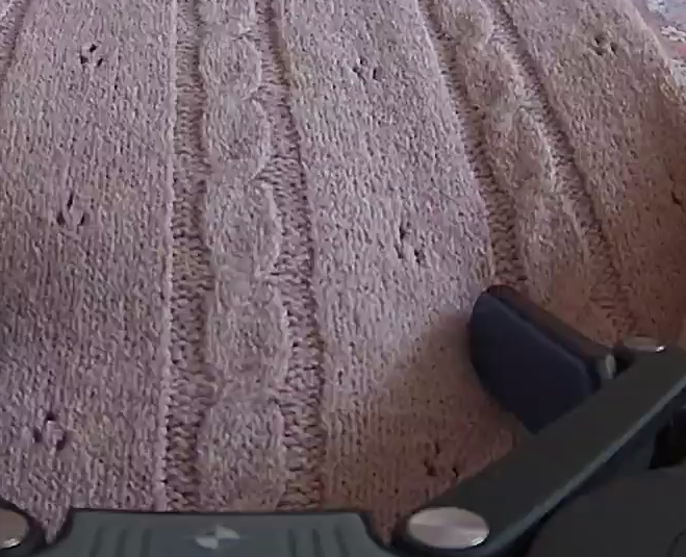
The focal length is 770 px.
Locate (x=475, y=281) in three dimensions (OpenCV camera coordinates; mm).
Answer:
(24, 1, 141)

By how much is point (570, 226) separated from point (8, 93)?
0.123m

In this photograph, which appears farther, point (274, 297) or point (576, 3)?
point (576, 3)

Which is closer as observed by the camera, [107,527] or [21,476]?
[107,527]

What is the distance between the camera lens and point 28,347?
0.405ft

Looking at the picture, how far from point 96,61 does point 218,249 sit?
2.38 inches

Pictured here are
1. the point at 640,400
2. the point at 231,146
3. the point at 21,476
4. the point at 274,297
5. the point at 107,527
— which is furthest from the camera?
the point at 231,146

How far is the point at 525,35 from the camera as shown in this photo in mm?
190

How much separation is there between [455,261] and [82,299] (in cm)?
6.7

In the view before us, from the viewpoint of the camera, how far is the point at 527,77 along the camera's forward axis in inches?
6.99

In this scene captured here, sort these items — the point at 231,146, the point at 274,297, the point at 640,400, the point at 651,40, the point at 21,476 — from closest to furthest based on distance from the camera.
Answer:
the point at 640,400
the point at 21,476
the point at 274,297
the point at 231,146
the point at 651,40

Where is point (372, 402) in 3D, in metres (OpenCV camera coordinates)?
(0.005, 0.020, 0.126)

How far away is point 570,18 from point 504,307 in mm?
115

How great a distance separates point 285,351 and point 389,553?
71 millimetres

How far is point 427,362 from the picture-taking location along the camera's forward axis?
0.131 meters

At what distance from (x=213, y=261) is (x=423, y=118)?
0.186 ft

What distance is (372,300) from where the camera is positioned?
0.136 meters

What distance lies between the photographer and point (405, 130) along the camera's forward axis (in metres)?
0.161

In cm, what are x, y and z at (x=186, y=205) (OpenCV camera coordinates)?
(-3.0, -1.4, 14.6)

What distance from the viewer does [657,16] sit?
21.8 centimetres

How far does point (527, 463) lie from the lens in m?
0.073

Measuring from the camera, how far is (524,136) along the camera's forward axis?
164mm

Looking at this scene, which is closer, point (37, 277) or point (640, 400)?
point (640, 400)
